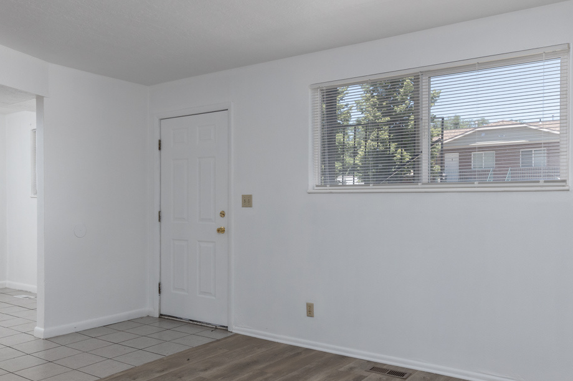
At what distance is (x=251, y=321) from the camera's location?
4.79 meters

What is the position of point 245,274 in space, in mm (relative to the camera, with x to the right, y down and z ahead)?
(-398, 796, 4837)

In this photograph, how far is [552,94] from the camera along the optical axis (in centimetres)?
346

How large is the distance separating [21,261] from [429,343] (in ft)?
18.9

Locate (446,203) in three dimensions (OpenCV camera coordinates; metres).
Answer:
(1.12, 0.10, 3.77)

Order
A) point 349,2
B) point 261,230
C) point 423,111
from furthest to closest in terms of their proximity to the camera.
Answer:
point 261,230, point 423,111, point 349,2

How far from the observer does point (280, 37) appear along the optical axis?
4027 mm

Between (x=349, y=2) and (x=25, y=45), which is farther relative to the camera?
(x=25, y=45)

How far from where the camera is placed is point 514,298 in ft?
11.5

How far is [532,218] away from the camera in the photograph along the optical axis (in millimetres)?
3470

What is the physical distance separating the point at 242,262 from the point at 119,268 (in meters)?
1.37

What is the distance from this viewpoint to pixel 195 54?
441 centimetres

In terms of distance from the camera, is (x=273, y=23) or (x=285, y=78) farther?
(x=285, y=78)

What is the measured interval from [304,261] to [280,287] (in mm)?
362

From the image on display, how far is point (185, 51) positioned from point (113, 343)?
259 centimetres

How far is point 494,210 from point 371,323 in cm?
127

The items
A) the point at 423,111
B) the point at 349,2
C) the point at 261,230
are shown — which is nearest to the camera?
the point at 349,2

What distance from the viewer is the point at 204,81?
514cm

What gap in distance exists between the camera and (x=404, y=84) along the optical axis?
404 cm

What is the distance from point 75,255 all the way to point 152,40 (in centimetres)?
219

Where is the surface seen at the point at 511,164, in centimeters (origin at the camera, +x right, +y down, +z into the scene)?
(149, -17, 360)

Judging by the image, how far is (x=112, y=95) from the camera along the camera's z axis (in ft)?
17.0
